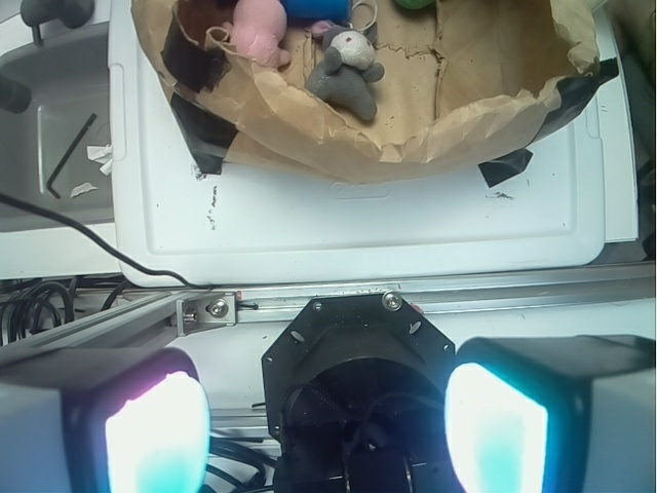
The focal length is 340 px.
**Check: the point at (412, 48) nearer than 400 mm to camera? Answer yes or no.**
Yes

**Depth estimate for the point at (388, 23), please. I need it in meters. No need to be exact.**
Approx. 0.27 m

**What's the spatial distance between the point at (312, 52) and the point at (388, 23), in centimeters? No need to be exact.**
Approx. 7 cm

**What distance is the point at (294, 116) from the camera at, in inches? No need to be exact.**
Approx. 6 in

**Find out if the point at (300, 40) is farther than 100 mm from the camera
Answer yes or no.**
Yes

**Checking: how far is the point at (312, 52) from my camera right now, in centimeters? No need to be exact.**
Approx. 27 cm

